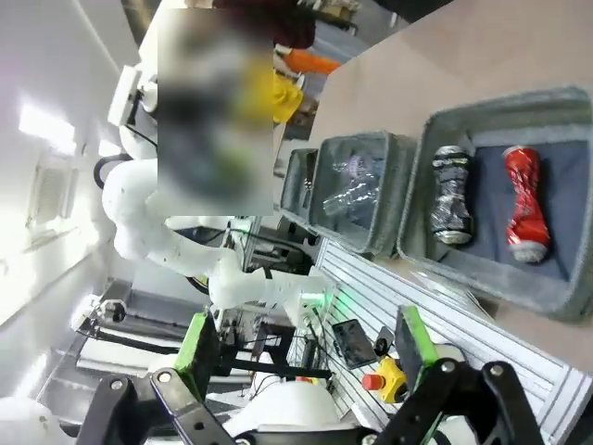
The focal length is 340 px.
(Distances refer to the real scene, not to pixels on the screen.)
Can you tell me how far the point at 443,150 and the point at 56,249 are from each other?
147.66 inches

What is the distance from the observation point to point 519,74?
1.266ft

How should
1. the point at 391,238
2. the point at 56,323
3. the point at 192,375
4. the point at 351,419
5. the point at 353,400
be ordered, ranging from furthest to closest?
the point at 56,323 → the point at 353,400 → the point at 351,419 → the point at 391,238 → the point at 192,375

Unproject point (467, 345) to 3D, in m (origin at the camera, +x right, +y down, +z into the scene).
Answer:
(0.319, 0.218, 0.546)

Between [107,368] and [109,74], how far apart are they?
3436 mm

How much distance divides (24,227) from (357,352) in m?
2.867

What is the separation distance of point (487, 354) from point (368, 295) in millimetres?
436

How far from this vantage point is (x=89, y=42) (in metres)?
2.456

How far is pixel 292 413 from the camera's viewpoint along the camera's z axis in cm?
33.9

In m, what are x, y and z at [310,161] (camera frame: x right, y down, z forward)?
(0.043, -0.212, 1.049)

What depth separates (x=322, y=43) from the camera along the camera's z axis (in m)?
2.022

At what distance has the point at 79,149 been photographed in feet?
10.026

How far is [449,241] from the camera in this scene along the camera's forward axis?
0.451 meters

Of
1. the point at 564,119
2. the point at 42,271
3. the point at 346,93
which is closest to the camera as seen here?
the point at 564,119

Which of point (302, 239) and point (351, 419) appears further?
point (302, 239)

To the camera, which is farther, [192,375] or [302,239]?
[302,239]

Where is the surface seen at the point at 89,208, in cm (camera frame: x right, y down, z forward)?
(-270.3, -26.6, 378.1)

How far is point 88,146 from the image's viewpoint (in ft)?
10.799

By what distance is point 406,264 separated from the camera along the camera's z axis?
0.571 meters

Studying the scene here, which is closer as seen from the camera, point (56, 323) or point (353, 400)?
point (353, 400)

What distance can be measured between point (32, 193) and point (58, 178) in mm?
530

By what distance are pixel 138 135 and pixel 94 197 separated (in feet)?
13.871

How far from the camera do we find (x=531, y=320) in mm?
312
